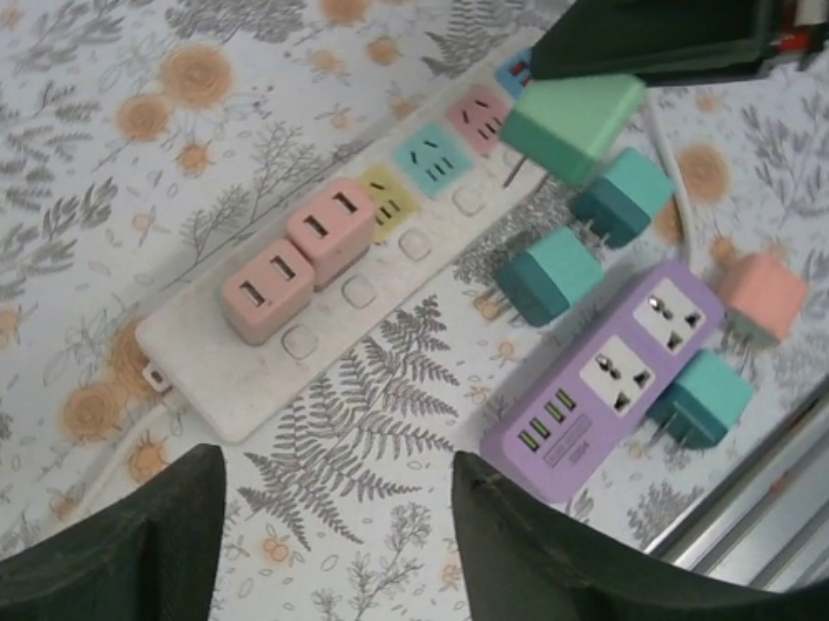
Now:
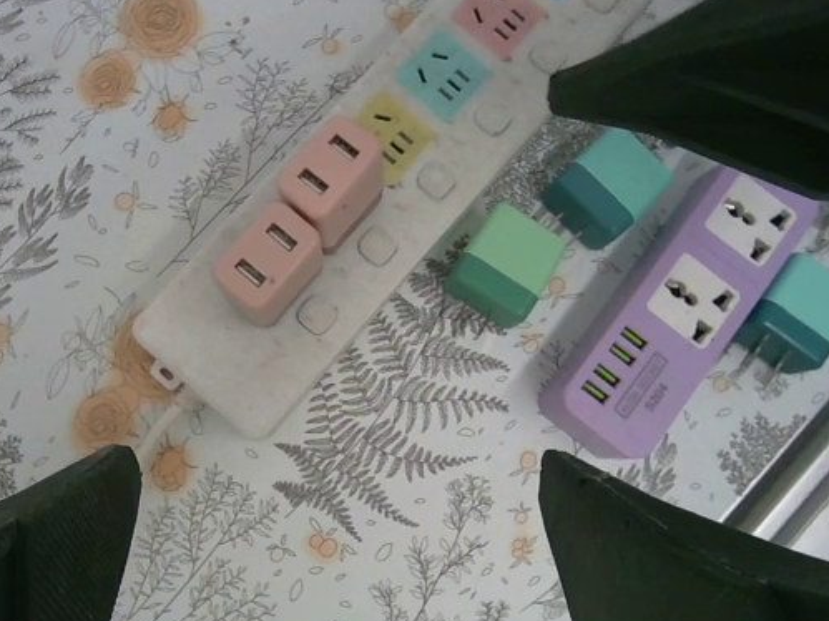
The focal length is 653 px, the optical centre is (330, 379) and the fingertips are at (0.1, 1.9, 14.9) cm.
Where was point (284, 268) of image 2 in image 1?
[281, 295]
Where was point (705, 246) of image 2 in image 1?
[631, 331]
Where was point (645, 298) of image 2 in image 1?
[578, 367]
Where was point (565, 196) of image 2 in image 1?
[515, 279]
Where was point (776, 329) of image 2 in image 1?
[683, 409]
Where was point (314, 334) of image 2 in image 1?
[295, 358]
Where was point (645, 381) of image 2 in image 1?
[571, 437]
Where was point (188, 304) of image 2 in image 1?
[189, 316]
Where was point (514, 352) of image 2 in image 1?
[463, 401]
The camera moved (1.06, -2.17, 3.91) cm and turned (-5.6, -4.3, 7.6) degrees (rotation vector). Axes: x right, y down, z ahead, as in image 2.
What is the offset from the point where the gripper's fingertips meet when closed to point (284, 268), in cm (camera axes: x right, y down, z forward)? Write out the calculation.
In image 1: (281, 295)
Lens distortion: small
With the camera's turn undone = (281, 295) rotated by (5.6, 4.3, -7.6) degrees = (314, 234)
Parallax in y = 234 - 268 = -34 px
Pixels from centre = 234 - 379 = -145 px
Depth = (focal length * move down - pixels from centre * move ahead) / parallax = (653 * (-2.17) - (-145) * 3.91) / (-34) = (-1417.01 - (-566.95)) / (-34) = -850.06 / (-34) = 25.0 cm
Right of the camera = (x - centre x) * depth / focal length = (284 - 330) * 25.0 / 653 = -1.8 cm
Down from the camera = (y - centre y) * depth / focal length = (268 - 379) * 25.0 / 653 = -4.2 cm
Offset = (right, down, depth) - fingertips = (-1.8, -4.2, 25.0) - (0.1, 1.9, 14.9) = (-1.9, -6.1, 10.1) cm
Is that point where the fingertips would close? no
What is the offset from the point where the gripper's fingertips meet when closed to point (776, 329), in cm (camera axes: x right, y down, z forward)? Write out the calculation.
In image 1: (683, 409)
Lens distortion: small
With the camera's turn undone = (683, 409) rotated by (5.6, 4.3, -7.6) degrees = (747, 293)
Parallax in y = 293 - 329 = -36 px
Pixels from centre = 293 - 379 = -86 px
Depth = (focal length * move down - pixels from centre * move ahead) / parallax = (653 * (-2.17) - (-86) * 3.91) / (-36) = (-1417.01 - (-336.26)) / (-36) = -1080.75 / (-36) = 30.0 cm
Right of the camera ~ 20.8 cm
Down from the camera ~ -2.3 cm
Offset = (right, down, depth) - fingertips = (20.8, -2.3, 30.0) - (0.1, 1.9, 14.9) = (20.7, -4.2, 15.1) cm
Is that point where the fingertips would close? no
